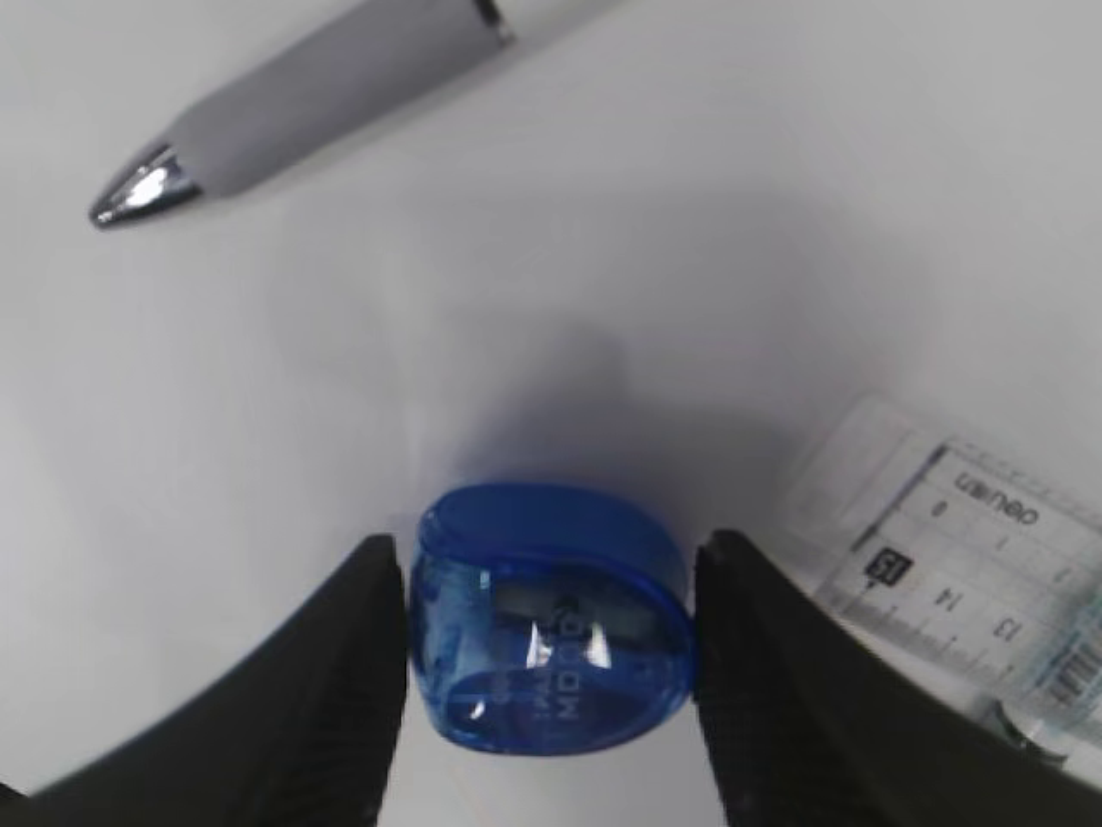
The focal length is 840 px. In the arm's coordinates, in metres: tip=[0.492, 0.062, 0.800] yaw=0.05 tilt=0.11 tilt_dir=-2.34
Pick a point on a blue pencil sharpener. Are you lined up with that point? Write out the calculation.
Blue pencil sharpener: at (553, 628)
Going straight down, the gripper lands at: (546, 558)
Gap right in the image ~ 0.002 m
Gap up in the image ~ 0.001 m
Image right, in the arm's axes = (cos(yaw), sin(yaw)) = (cos(0.05), sin(0.05)) = (0.999, 0.050)
Image up, in the arm's axes = (-sin(yaw), cos(yaw)) = (-0.050, 0.999)
Move = gap right * image right + gap up * image up = 0.002 * (0.999, 0.050) + 0.001 * (-0.050, 0.999) = (0.002, 0.001) m
Target = tip + move = (0.492, 0.062) + (0.002, 0.001) = (0.494, 0.063) m
Distance to move = sqrt(0.002**2 + 0.001**2) = 0.002 m
Lined up (within 0.02 m)? 0.002 < 0.02, so yes
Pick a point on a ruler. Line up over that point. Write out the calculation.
Ruler: at (966, 560)
Going straight down, the gripper lands at: (546, 558)
Gap right in the image ~ 0.055 m
Gap up in the image ~ 0.006 m
Image right, in the arm's axes = (cos(yaw), sin(yaw)) = (cos(0.05), sin(0.05)) = (0.999, 0.050)
Image up, in the arm's axes = (-sin(yaw), cos(yaw)) = (-0.050, 0.999)
Move = gap right * image right + gap up * image up = 0.055 * (0.999, 0.050) + 0.006 * (-0.050, 0.999) = (0.055, 0.009) m
Target = tip + move = (0.492, 0.062) + (0.055, 0.009) = (0.547, 0.071) m
Distance to move = sqrt(0.055**2 + 0.009**2) = 0.056 m
Already lined up (within 0.02 m)? 0.056 >= 0.02, so no
